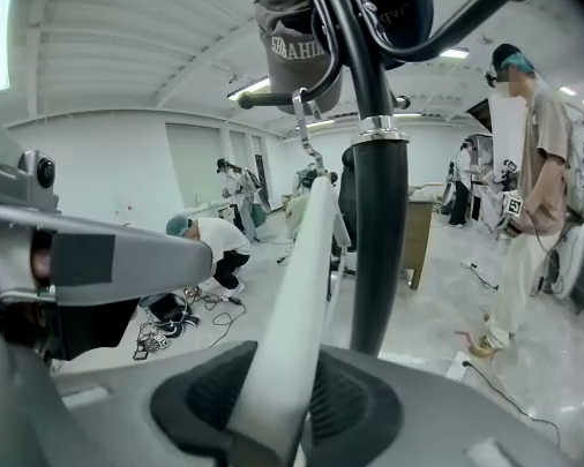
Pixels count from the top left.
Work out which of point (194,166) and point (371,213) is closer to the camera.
Point (371,213), I think.
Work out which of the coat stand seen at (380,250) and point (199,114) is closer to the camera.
The coat stand seen at (380,250), I think.
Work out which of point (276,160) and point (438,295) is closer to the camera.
Point (438,295), I think.
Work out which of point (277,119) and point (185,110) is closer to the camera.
Point (185,110), I think.
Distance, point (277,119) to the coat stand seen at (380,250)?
They're about 5.65 m apart.
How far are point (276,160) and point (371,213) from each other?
My estimate is 5.91 m.
